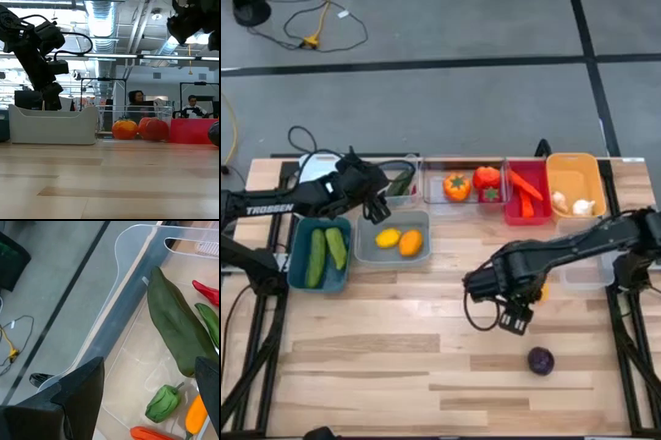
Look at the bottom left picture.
Is point (179, 275) less than 39 centimetres out from the lens?
Answer:
Yes
Is point (48, 347) less than 360 centimetres out from the lens?
Answer:
Yes
Is the dark green vegetable at (175, 330) less than 7 centimetres out from the lens?
Answer:
No
